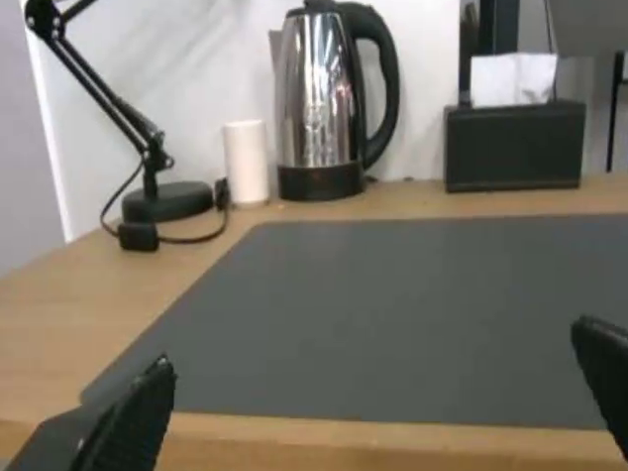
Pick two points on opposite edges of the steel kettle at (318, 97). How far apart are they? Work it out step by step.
Actual size ~ 19.8 cm
Edge pixels: (275, 97), (398, 97)
Size in the image = 398 - 275 = 123 px
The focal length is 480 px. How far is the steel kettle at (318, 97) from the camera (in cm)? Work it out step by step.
Distance from the camera = focal length * actual size / size in the image = 480 * 19.8 / 123 = 77.3 cm
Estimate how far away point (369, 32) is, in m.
0.75
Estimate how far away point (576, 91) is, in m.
2.60
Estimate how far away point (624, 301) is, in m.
0.35
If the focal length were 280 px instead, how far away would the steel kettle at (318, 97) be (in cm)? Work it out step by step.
Distance from the camera = focal length * actual size / size in the image = 280 * 19.8 / 123 = 45.1 cm
